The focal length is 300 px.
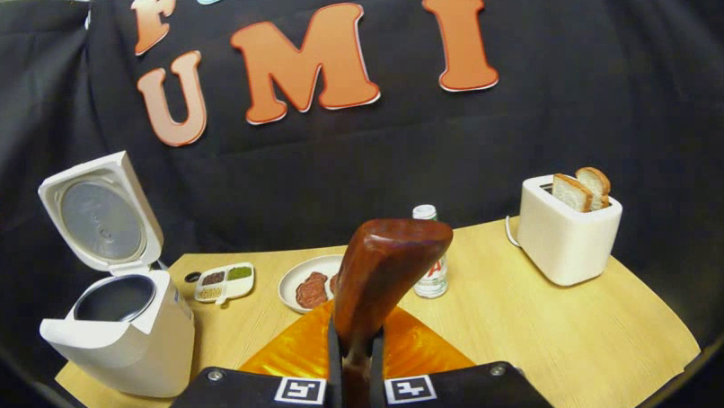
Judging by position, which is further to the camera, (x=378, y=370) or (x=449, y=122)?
(x=449, y=122)

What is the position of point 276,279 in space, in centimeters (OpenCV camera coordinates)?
(-20.7, 21.4, 67.2)

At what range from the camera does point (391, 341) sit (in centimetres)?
10.2

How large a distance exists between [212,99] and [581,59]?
3.692ft

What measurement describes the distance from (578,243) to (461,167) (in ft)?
1.422

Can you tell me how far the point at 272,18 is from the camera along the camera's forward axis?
1.991 feet

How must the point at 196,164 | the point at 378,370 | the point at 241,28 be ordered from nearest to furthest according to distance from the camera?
the point at 378,370 < the point at 241,28 < the point at 196,164

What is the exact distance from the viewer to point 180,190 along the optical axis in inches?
34.68

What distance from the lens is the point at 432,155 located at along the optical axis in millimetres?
740

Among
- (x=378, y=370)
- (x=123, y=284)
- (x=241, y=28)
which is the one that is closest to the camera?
(x=378, y=370)

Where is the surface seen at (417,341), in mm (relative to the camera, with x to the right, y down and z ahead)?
(22, 62, 102)

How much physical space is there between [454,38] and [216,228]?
3.309 feet

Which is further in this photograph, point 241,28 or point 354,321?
point 241,28

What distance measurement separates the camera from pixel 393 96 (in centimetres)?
68.2

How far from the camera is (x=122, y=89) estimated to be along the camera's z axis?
2.404 feet

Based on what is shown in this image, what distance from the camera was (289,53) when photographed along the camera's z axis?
0.646 m

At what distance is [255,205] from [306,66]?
493 millimetres

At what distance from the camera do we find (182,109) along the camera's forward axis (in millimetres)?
756

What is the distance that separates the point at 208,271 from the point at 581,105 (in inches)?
47.42

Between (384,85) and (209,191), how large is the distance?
66.3cm

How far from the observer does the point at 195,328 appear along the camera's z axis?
499 millimetres

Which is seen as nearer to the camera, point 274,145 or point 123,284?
point 123,284

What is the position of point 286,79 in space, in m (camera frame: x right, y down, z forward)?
(-0.200, -0.368, 0.679)
